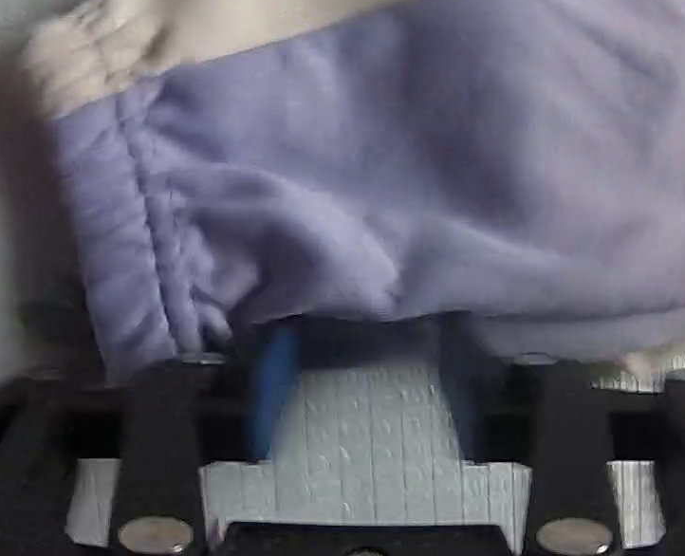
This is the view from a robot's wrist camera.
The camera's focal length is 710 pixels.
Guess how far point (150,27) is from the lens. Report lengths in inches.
5.5
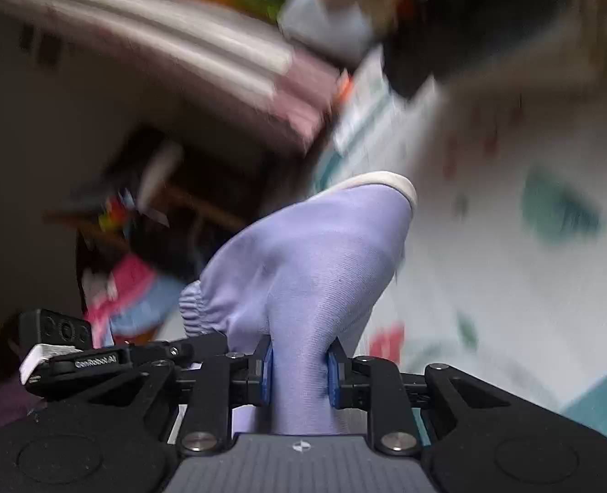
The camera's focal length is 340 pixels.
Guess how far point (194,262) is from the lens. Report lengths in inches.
52.6
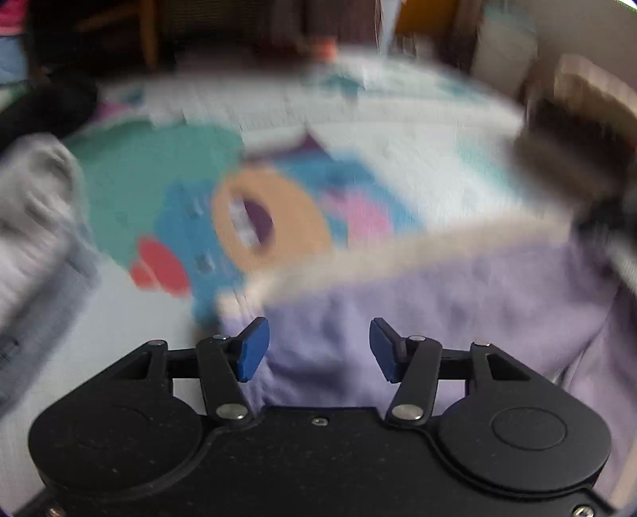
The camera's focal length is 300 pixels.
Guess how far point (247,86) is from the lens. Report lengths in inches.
21.0
